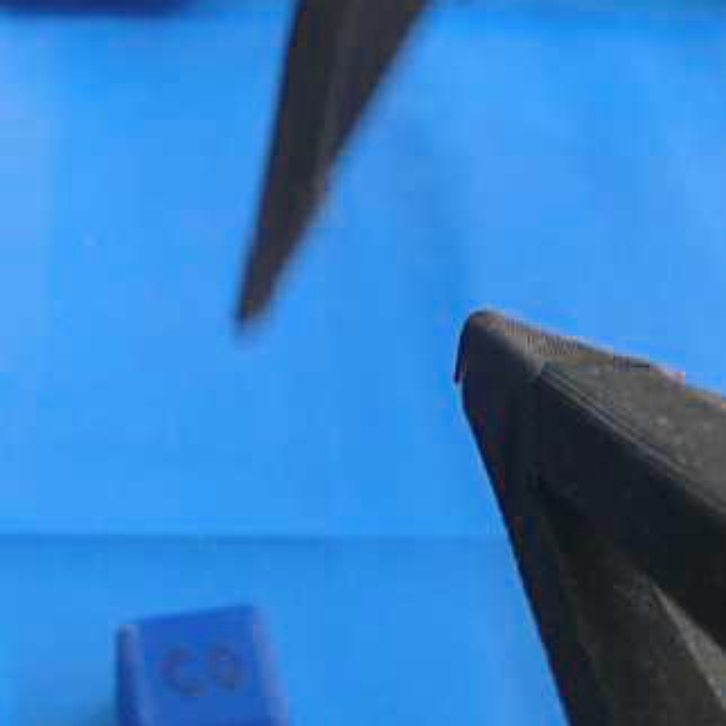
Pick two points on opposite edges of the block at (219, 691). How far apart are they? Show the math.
Physical size ≈ 3.9 cm
Opposite edges: (118, 691), (278, 691)
Size in the image = 278 - 118 = 160 px
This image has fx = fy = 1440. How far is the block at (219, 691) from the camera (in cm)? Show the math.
Depth = focal length * physical size / size in the image = 1440 * 3.9 / 160 = 35.1 cm
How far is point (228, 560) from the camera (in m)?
0.443
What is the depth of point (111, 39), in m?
0.614
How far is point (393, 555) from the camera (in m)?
0.447
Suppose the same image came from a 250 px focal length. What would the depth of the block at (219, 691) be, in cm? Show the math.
Depth = focal length * physical size / size in the image = 250 * 3.9 / 160 = 6.1 cm
